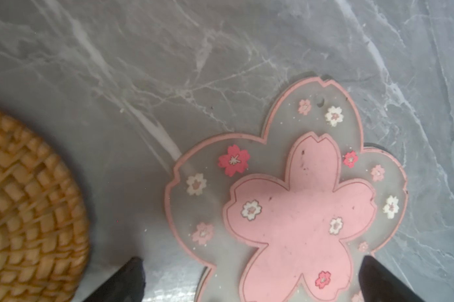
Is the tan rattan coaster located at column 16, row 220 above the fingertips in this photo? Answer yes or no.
Yes.
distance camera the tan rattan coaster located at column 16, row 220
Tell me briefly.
Approximately 0.084 metres.
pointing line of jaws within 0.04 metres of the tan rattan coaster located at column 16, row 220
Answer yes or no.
No.
